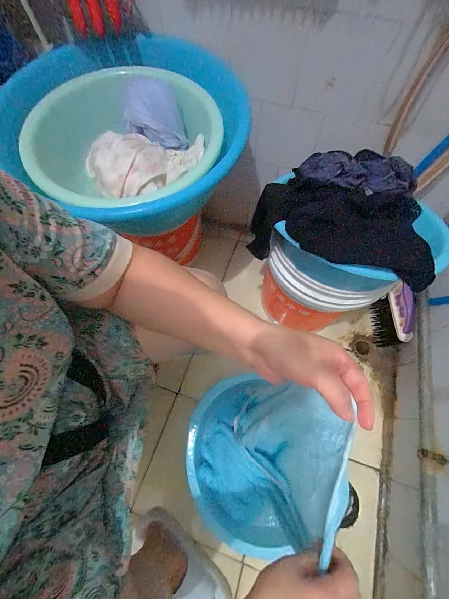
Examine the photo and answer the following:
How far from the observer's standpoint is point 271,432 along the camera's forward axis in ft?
1.703

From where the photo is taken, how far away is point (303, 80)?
0.478 meters

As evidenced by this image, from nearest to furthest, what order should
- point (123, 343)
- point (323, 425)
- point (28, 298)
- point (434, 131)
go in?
1. point (28, 298)
2. point (323, 425)
3. point (123, 343)
4. point (434, 131)

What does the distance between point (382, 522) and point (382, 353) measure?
1.422ft

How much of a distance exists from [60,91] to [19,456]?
0.712 meters

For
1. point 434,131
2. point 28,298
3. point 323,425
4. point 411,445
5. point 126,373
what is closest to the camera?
point 28,298

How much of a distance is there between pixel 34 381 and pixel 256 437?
45.2 centimetres

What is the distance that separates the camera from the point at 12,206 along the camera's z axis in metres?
0.199

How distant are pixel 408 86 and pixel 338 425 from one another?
2.038ft

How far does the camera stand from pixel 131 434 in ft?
1.359

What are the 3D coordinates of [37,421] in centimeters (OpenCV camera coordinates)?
(-19.3, 12.6, 25.1)

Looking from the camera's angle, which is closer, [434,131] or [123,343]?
[123,343]

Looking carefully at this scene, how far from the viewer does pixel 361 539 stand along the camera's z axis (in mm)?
703

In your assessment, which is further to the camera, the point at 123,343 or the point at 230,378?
the point at 230,378

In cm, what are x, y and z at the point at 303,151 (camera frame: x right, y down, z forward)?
(22.2, -41.3, 67.9)

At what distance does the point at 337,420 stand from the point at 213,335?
0.151 m

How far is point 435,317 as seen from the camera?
0.636 metres

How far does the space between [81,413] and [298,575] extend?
0.316 meters

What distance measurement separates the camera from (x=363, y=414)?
220 mm

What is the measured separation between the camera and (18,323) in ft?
0.725

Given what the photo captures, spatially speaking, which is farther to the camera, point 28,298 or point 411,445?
point 411,445

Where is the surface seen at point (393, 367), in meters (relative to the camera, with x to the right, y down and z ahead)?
(0.507, 0.204, 0.726)

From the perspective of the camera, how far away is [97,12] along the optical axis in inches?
18.98
